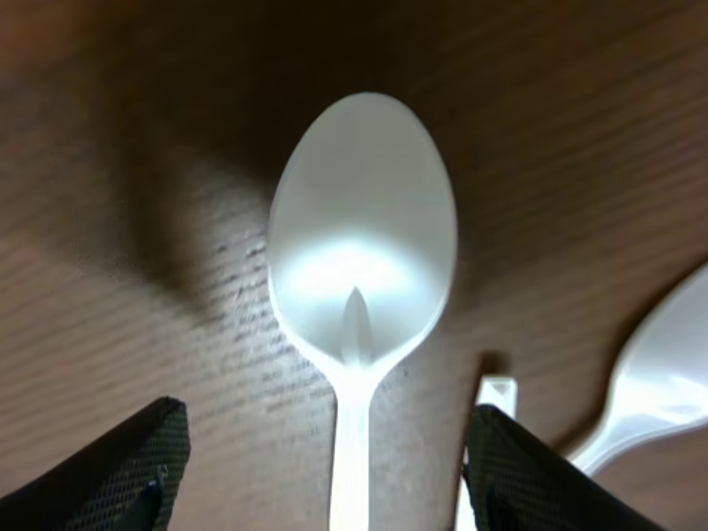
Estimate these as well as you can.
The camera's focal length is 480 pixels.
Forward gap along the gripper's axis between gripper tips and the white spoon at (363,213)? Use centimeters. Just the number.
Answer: 1.8
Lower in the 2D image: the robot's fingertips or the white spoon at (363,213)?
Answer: the robot's fingertips
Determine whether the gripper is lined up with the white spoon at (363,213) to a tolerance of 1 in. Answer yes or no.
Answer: no
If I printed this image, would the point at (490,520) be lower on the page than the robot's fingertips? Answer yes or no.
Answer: yes
